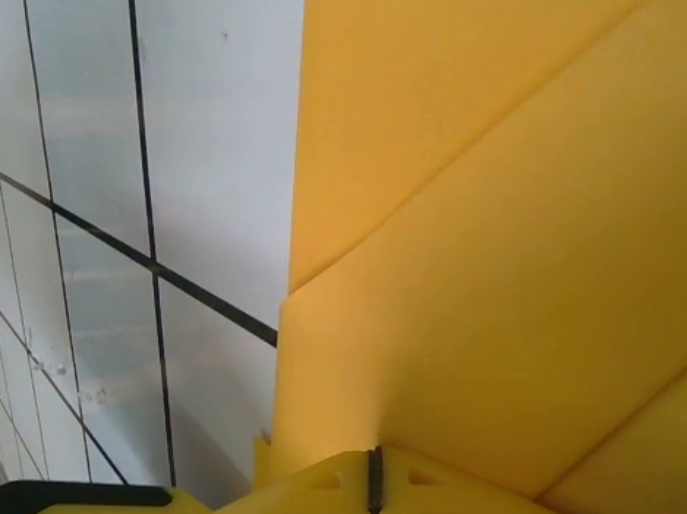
Query: Compare the depth of pixel (287, 334) and pixel (239, 372). Which is farther?
Result: pixel (239, 372)
Query: Order pixel (56, 358) and pixel (529, 413) by distance to the camera: which is closest?
Result: pixel (529, 413)
Query: Need depth of pixel (246, 157) from the camera. [cm] Roughly is fine.
Result: 11 cm
Query: Give the depth of pixel (258, 53) relative to the camera. [cm] Roughly is fine.
Result: 10 cm
Query: the camera and pixel (573, 72) less than 3 cm apart? Return a boolean.
Result: false
Query: Please compute the straight-line distance between pixel (287, 334) and pixel (239, 372). [cm] Roughly is fine.
Result: 3 cm
Query: how far away is pixel (246, 157) from pixel (573, 72)
[cm] Roughly is fine.
Result: 7 cm
Query: how far is pixel (258, 53) from pixel (529, 413) in real life
[cm] Roughly is fine.
Result: 8 cm
